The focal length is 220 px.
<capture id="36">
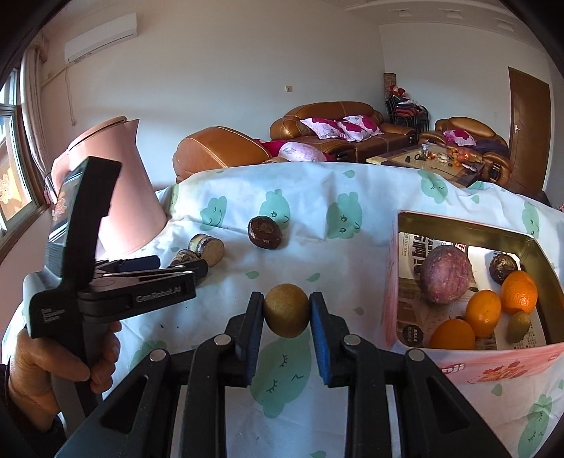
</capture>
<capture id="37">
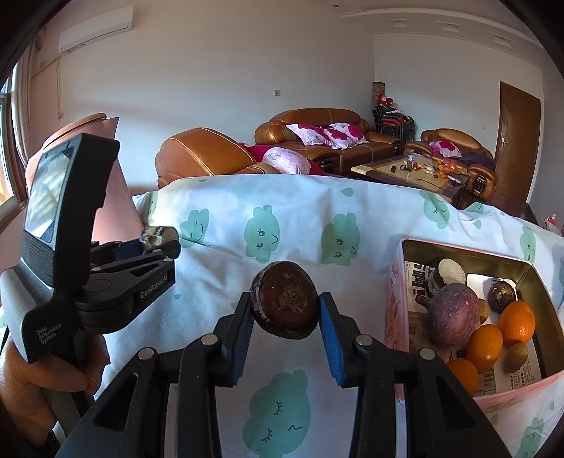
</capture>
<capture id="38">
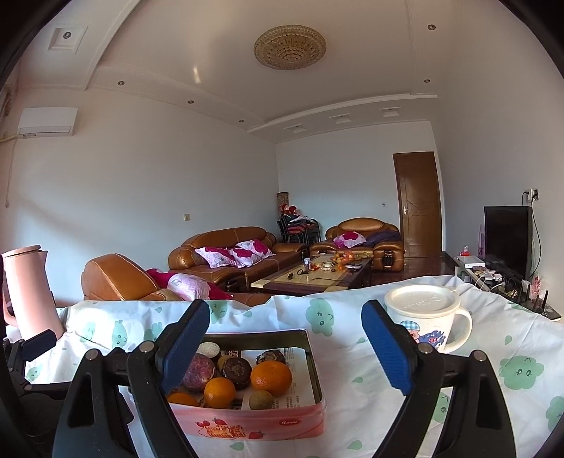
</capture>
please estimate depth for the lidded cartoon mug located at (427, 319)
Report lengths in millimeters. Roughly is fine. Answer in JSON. {"value_mm": 176}
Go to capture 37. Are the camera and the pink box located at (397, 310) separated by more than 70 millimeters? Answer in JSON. {"value": true}
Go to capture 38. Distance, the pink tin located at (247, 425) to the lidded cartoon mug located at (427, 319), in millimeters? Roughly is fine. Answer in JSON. {"value_mm": 198}
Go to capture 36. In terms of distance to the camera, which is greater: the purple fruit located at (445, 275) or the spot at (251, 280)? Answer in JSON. {"value": "spot at (251, 280)"}
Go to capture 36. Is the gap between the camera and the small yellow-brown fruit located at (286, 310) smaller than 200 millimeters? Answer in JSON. {"value": true}
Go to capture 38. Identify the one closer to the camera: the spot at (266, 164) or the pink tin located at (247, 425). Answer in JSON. {"value": "pink tin located at (247, 425)"}
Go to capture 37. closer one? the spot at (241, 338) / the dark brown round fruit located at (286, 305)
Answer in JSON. {"value": "spot at (241, 338)"}
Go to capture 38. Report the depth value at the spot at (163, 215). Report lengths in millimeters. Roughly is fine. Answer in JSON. {"value_mm": 2446}
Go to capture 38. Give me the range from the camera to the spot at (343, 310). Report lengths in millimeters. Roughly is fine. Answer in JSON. {"value_mm": 321}
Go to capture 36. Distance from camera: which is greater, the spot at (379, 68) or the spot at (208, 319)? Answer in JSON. {"value": "spot at (379, 68)"}
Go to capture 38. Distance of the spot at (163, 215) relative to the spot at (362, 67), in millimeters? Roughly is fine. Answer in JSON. {"value_mm": 3278}
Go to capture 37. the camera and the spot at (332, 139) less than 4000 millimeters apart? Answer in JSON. {"value": true}
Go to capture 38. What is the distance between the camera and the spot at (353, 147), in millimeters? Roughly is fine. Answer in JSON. {"value_mm": 4052}
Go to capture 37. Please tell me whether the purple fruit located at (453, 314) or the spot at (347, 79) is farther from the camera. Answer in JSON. {"value": "spot at (347, 79)"}
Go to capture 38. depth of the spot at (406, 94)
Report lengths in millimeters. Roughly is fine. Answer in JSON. {"value_mm": 2533}
